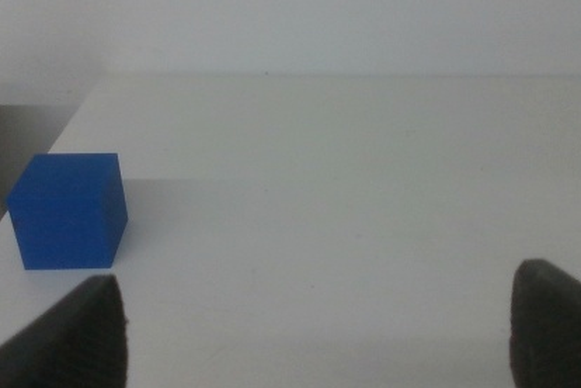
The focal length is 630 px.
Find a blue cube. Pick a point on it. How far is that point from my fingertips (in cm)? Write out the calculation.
Where the fingertips would meet: pixel (330, 308), depth: about 11.9 cm
Blue cube: pixel (68, 194), depth: about 36.1 cm
Ahead = object depth - fingertip depth = 36.1 - 11.9 = 24.2 cm
Right of the fingertips: about -14.1 cm
Down from the fingertips: about -0.6 cm
Total distance = sqrt(ahead^2 + right^2 + down^2) = sqrt(24.2^2 + (-14.1)^2 + (-0.6)^2) = 28.0 cm
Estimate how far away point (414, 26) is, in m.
0.612
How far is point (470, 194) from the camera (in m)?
0.453
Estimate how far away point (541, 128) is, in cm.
54.2
